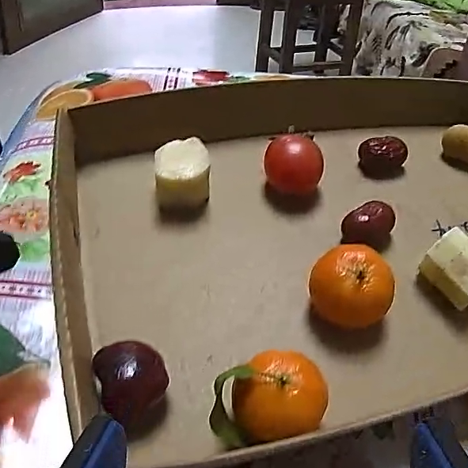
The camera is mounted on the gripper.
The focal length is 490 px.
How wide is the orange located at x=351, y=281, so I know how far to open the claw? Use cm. The orange located at x=351, y=281 is approximately 3.5cm in width.
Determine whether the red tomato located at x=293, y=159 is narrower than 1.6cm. No.
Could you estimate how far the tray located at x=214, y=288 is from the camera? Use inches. From where the picture was taken, the tray located at x=214, y=288 is about 8.6in away.
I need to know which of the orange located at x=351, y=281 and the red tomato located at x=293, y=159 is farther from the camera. Of the orange located at x=351, y=281 and the red tomato located at x=293, y=159, the one with the larger depth is the red tomato.
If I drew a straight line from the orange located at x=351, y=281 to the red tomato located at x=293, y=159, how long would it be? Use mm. The Euclidean distance from the orange located at x=351, y=281 to the red tomato located at x=293, y=159 measures 82mm.
